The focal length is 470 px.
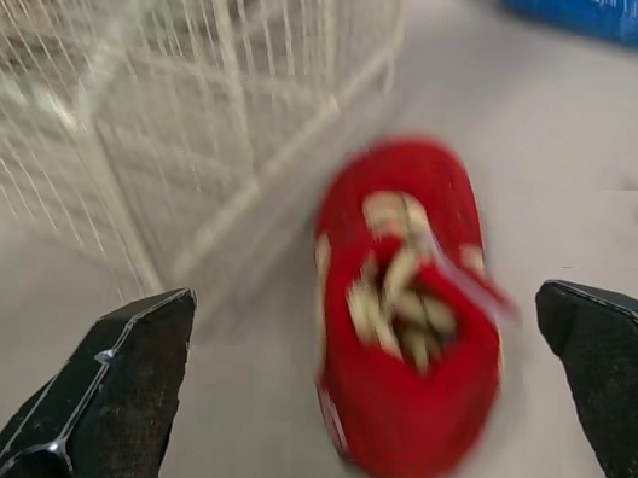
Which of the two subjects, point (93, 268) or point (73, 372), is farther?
point (93, 268)

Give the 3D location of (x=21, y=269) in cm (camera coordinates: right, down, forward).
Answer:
(-14.0, 1.5, 22.3)

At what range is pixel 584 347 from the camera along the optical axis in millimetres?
84

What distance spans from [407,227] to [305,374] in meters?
0.068

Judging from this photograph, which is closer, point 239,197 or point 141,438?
point 141,438

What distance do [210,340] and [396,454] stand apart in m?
0.091

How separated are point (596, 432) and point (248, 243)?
0.174 m

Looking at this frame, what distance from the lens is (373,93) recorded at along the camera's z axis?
0.307m

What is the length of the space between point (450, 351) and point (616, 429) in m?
0.062

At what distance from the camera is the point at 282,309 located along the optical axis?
0.663 feet

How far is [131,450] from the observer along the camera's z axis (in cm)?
6.9

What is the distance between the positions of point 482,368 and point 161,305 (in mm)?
91

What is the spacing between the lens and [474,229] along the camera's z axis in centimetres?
20.1

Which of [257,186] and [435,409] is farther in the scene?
[257,186]

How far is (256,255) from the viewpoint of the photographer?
0.224m

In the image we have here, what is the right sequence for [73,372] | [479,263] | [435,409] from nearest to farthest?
1. [73,372]
2. [435,409]
3. [479,263]

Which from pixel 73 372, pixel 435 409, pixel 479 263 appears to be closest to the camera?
pixel 73 372

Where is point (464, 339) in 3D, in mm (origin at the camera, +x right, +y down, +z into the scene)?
(42, 30, 136)

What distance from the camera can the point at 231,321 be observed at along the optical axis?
198 mm

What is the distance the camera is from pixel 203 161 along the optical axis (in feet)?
0.877

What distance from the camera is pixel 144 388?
0.245 ft

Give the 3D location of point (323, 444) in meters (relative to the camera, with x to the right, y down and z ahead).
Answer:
(0.001, 0.071, 0.160)

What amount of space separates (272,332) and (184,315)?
0.102 meters
